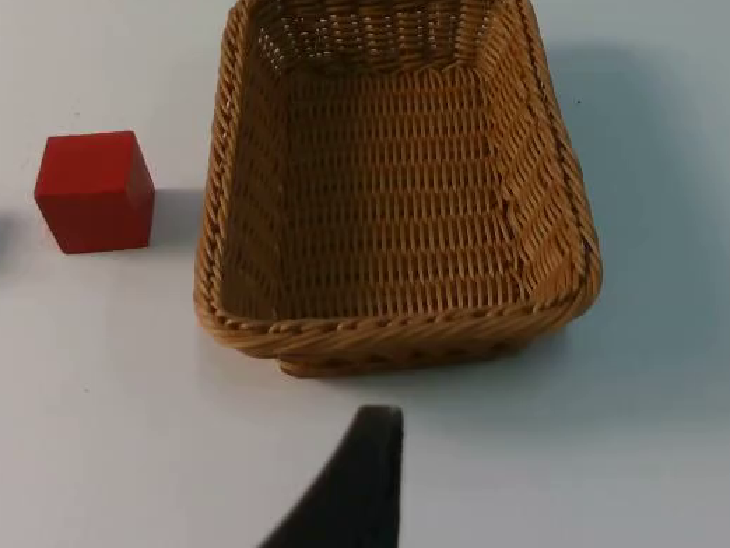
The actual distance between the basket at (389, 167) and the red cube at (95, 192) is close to 18 centimetres.
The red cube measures 7 centimetres across.
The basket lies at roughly 56 centimetres from the camera.
